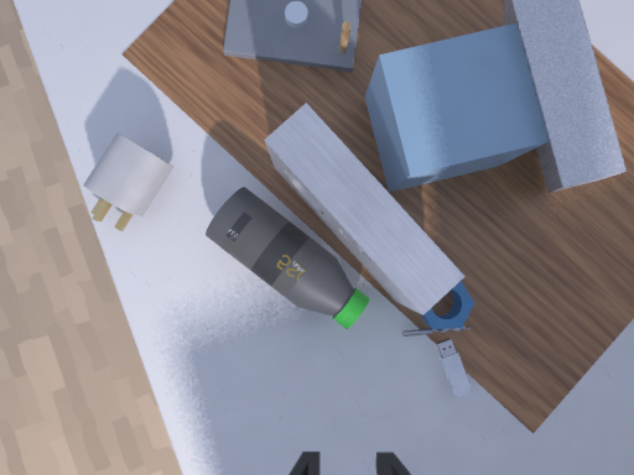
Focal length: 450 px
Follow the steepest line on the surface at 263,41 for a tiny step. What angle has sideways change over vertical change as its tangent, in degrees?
~90 degrees
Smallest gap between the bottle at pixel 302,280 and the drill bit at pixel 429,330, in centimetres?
~4.2 cm
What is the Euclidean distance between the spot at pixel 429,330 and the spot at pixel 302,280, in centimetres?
~11.9 cm
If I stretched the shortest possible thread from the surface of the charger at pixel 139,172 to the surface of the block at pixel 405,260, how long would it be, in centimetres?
~8.1 cm
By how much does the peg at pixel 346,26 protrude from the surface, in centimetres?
~3.8 cm
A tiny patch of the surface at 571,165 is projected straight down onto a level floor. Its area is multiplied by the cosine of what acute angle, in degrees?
~24 degrees
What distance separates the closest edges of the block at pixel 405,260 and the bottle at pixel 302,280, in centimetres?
~1.3 cm
